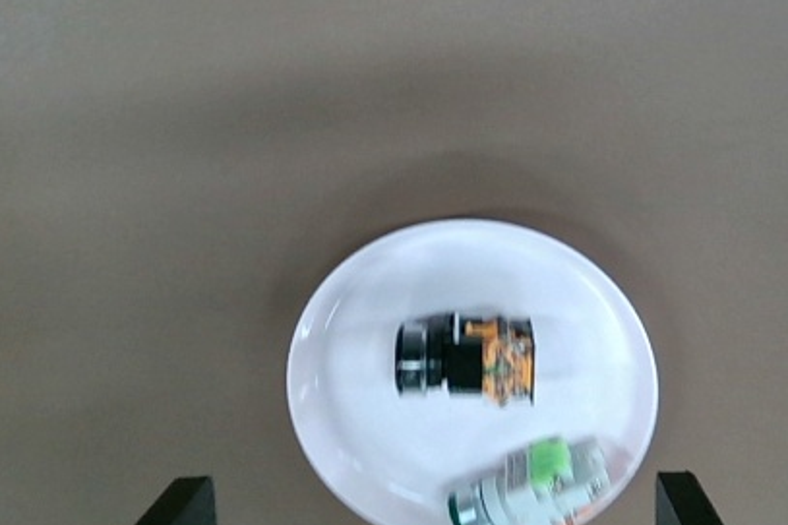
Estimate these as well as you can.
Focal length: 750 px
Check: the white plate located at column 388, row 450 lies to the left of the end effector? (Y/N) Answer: Y
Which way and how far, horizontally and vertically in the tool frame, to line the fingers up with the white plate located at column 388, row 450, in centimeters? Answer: To center the white plate located at column 388, row 450 on the tool axis, the gripper moves 3.8 cm to the left and 9.1 cm down.
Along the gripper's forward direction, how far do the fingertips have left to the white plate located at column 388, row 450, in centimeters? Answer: The approach-axis offset between the TCP and the white plate located at column 388, row 450 is 22.5 cm.
